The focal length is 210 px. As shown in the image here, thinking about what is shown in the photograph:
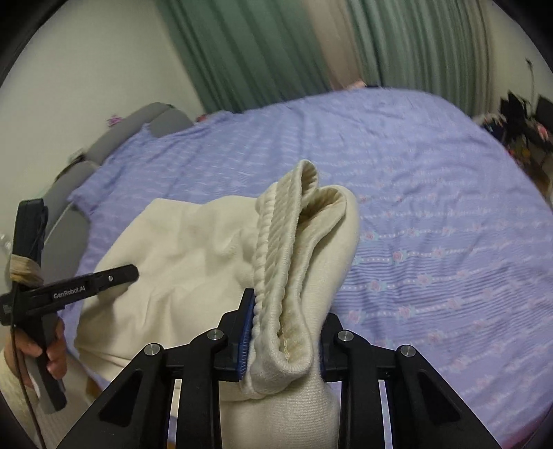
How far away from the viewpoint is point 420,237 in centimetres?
34.0

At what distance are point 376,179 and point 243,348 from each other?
0.496 m

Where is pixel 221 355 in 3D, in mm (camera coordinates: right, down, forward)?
(-22, 43, 68)

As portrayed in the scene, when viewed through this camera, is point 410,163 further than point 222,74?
No

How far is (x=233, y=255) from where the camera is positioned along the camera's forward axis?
17.3 cm

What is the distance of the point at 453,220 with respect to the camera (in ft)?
1.096

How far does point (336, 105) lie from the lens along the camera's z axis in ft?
2.892

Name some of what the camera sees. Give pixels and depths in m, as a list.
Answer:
- grey headboard (114,137): 0.955 m
- ribbed waistband (276,249): 0.105 m

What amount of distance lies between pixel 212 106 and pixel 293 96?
3.032 feet

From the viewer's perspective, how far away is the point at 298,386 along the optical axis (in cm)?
7.0

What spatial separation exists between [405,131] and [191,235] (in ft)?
2.451

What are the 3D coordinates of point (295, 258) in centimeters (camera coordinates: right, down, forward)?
(0.8, 1.1, 10.6)

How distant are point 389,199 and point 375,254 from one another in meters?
0.149

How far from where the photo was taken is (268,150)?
699mm

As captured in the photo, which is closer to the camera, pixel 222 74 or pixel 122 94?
pixel 122 94

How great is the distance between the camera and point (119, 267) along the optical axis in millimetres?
172

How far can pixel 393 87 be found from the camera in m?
1.453

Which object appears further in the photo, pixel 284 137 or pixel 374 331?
pixel 284 137
